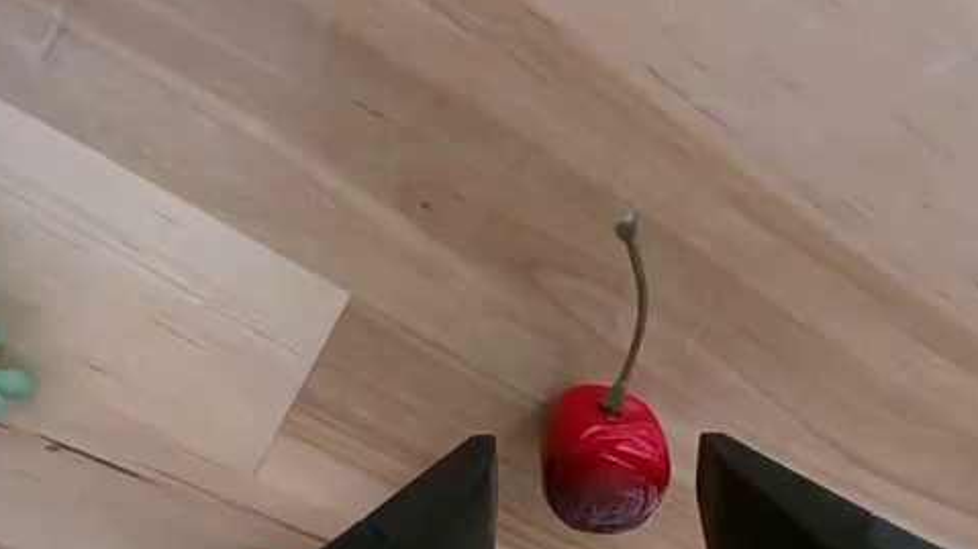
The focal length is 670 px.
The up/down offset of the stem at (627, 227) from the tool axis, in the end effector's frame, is 37 millimetres up.
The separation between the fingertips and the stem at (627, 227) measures 38 millimetres.
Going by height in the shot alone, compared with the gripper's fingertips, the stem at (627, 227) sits higher.
